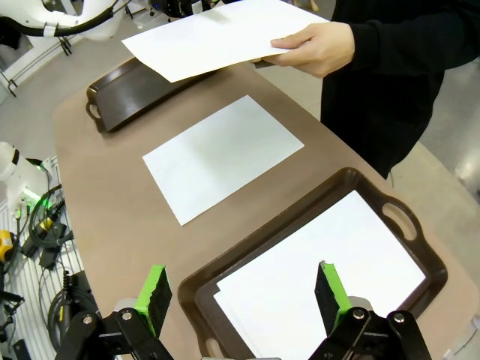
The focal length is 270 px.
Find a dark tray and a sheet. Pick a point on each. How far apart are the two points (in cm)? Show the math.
Dark tray: at (197, 290), depth: about 42.7 cm
Sheet: at (200, 166), depth: about 55.8 cm
Difference in the image plane: about 21.6 cm
Depth difference = 55.8 - 42.7 = 13.1 cm
Distance = sqrt(difference in the image plane^2 + depth difference^2) = sqrt(21.6^2 + 13.1^2) = 25.3 cm
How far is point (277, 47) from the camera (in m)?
0.358
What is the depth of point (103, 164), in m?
0.605
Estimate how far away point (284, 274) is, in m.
0.422
